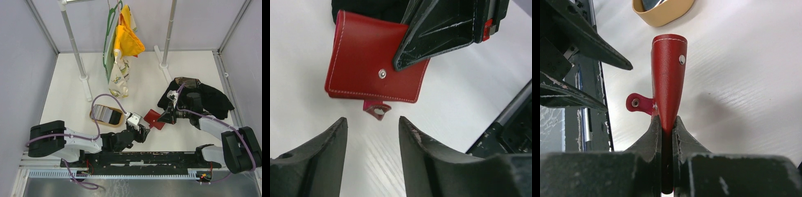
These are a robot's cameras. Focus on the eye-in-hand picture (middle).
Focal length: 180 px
What's the approach distance from the fingertips to the wallet near [362, 61]? Measure in millimeters. No need to be exact.
46 millimetres
How much does the wrist need to advance for the fingertips to be even with the silver stud near [382, 73]? Measure in millimeters. No need to be exact.
48 millimetres
Estimate the left/right move needed to align the gripper with the wallet near [362, 61]. Measure in millimeters. No need to be exact.
9 millimetres left
What lateral offset do the fingertips have to make up to be aligned with the silver stud near [382, 73]? Measure in millimeters. No need to be exact.
9 millimetres right
